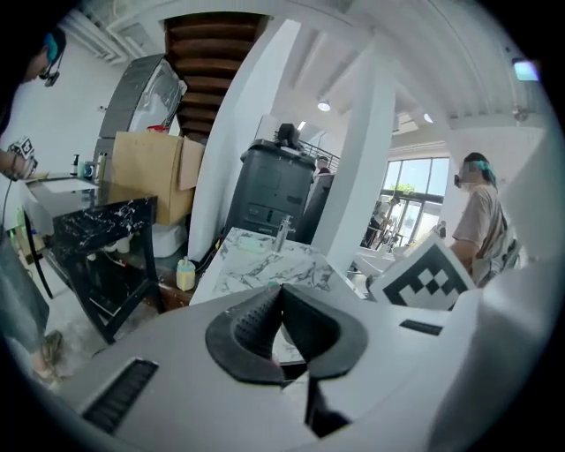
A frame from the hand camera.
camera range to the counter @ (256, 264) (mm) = 554
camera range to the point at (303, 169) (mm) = 910
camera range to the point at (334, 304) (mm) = 71
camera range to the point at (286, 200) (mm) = 933
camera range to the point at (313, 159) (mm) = 863
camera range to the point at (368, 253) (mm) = 910
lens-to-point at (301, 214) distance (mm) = 999
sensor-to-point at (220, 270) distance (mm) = 290
